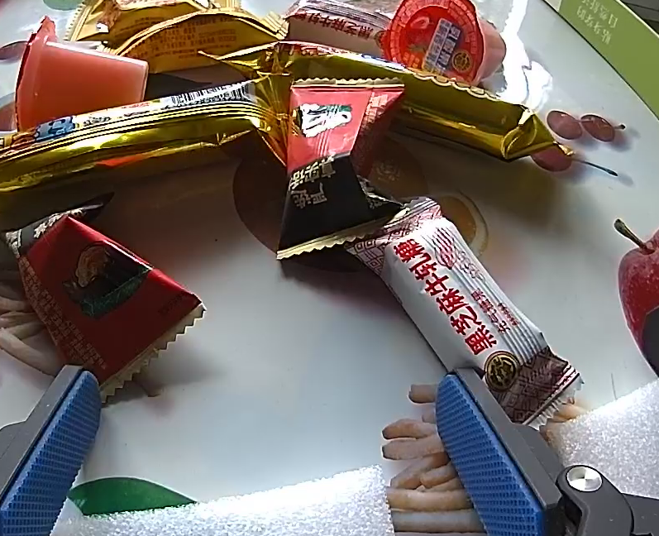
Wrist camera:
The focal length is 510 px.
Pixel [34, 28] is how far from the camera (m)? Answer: About 0.214 meters.
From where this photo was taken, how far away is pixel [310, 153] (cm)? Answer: About 14.1 centimeters.
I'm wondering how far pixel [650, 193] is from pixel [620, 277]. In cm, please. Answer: Roughly 5.6 centimeters.
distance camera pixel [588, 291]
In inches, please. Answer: 5.8 inches.
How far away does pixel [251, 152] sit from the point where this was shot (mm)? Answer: The camera is 164 millimeters from pixel [251, 152].
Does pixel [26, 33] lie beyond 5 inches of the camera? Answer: Yes
